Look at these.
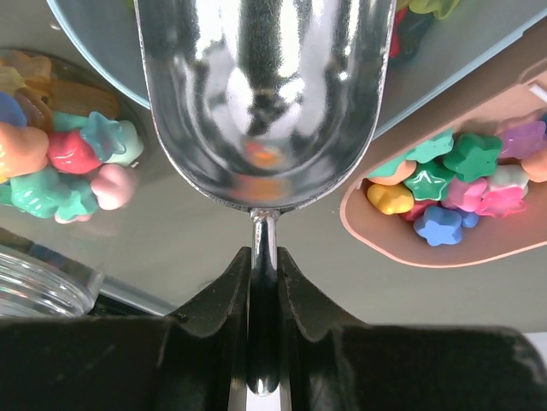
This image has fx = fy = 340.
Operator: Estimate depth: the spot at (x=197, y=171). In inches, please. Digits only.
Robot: 4.3
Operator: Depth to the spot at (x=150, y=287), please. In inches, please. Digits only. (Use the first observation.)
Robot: 13.7
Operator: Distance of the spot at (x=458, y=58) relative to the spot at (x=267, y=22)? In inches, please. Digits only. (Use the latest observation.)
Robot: 2.2
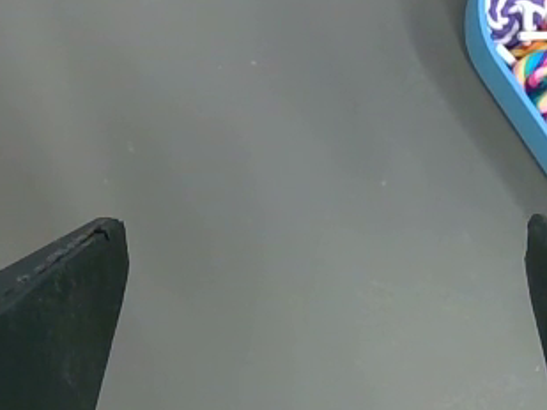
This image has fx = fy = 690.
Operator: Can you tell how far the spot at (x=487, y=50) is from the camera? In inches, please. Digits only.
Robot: 9.7
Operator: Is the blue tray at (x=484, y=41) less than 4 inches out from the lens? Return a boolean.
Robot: False
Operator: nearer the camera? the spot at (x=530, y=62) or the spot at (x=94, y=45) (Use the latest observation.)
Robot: spot at (x=530, y=62)
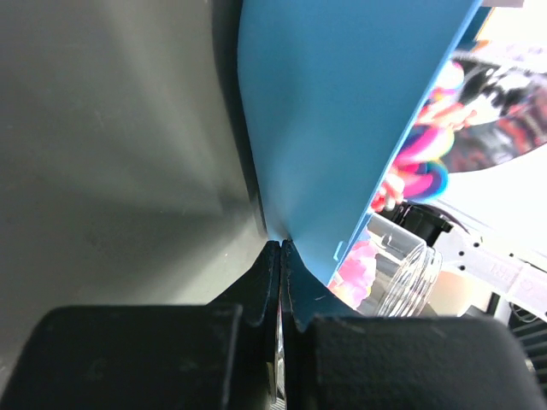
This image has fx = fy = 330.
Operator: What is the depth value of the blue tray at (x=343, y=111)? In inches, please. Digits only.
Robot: 2.8
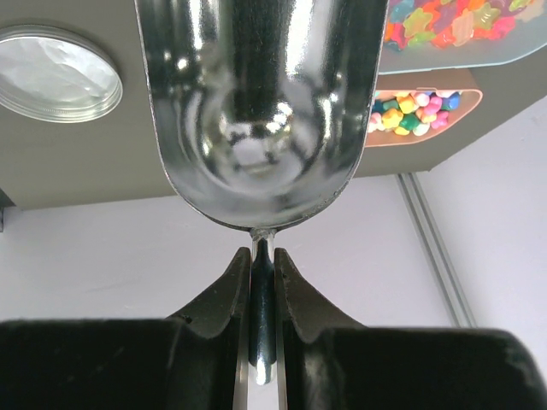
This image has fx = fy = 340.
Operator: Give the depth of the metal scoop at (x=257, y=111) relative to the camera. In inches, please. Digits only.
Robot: 3.9
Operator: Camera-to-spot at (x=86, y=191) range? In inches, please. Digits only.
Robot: 16.4
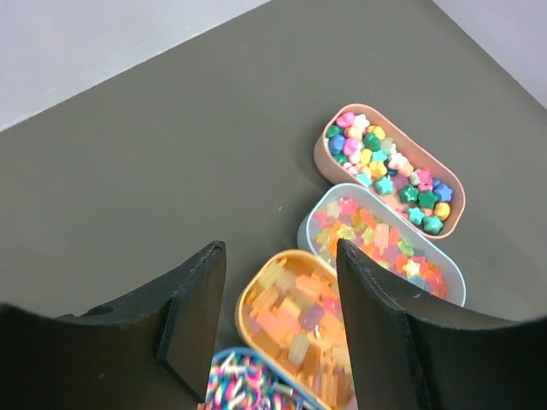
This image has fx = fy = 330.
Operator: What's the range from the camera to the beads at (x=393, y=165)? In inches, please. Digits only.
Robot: 16.5
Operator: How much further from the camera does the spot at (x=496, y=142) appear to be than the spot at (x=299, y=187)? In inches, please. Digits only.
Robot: 4.4
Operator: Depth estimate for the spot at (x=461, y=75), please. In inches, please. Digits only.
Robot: 21.5
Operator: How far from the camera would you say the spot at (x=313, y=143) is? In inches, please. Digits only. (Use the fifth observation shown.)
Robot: 16.8
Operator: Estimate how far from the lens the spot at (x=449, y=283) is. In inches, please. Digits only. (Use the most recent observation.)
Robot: 14.8
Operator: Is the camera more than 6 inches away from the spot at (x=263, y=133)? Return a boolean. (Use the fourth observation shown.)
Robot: False
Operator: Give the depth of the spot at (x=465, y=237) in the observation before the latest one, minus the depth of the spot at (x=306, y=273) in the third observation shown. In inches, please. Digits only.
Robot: 21.1
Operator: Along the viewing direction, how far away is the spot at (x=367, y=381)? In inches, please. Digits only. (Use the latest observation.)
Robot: 3.7
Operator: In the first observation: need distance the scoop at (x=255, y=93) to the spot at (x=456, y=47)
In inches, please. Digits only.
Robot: 2.4
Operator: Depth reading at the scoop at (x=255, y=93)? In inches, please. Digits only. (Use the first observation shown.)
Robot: 4.0
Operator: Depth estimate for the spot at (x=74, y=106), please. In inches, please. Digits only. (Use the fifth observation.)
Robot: 14.4
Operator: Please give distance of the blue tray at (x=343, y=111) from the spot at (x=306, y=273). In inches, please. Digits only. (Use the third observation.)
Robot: 2.0
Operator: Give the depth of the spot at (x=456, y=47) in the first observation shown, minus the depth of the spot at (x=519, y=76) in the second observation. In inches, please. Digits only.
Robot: -6.2
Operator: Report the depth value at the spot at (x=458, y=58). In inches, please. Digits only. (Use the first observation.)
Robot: 3.8
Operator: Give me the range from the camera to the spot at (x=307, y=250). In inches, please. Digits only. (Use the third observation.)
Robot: 5.1
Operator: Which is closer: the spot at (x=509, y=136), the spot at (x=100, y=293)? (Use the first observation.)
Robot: spot at (x=509, y=136)
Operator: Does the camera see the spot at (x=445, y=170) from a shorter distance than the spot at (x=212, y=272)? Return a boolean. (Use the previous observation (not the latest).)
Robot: False
